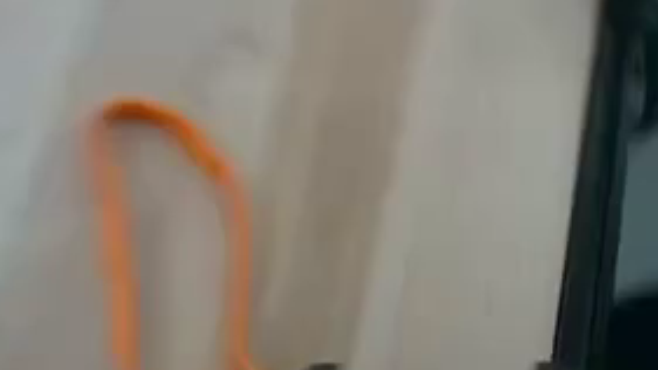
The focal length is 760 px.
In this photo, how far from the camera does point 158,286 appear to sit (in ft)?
0.53

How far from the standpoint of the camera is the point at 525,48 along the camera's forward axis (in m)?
0.23

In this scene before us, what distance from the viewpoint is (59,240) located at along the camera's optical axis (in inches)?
6.02

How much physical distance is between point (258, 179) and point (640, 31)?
153 mm

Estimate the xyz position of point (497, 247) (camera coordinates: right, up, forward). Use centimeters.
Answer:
(4.7, -1.7, 20.7)

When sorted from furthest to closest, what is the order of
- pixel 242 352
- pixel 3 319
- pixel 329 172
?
pixel 329 172 → pixel 242 352 → pixel 3 319

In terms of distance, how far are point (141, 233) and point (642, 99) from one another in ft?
0.56

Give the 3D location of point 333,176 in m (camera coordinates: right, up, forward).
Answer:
(0.001, 0.002, 0.187)

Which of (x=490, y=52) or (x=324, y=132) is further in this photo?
(x=490, y=52)

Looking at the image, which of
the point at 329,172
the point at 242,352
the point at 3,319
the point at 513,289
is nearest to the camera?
the point at 3,319

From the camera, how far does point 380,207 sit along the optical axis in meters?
0.19

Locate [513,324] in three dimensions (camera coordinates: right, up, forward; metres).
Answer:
(0.051, -0.039, 0.204)

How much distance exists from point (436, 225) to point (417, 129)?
26 millimetres

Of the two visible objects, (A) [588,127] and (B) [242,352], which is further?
(A) [588,127]

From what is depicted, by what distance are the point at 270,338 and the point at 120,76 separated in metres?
0.07

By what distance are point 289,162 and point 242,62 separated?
26 millimetres

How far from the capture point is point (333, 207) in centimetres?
18.5

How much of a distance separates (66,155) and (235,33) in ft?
0.16

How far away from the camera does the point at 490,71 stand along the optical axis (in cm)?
21.9

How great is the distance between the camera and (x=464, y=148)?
0.21m

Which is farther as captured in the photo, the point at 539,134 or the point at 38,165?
the point at 539,134

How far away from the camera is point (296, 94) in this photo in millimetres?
187

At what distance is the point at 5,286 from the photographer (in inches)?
5.75
